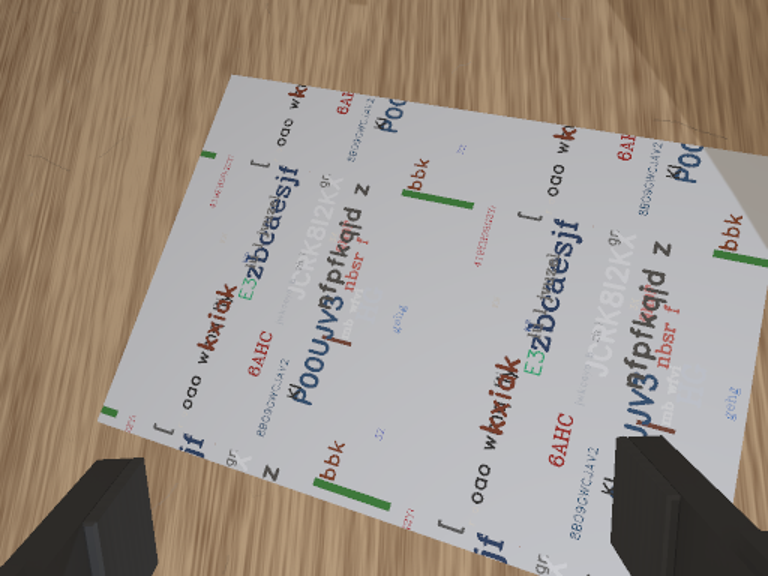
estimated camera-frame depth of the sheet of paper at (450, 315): 0.290 m
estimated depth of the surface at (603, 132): 0.300 m
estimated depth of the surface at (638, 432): 0.260 m
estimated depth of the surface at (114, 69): 0.374 m
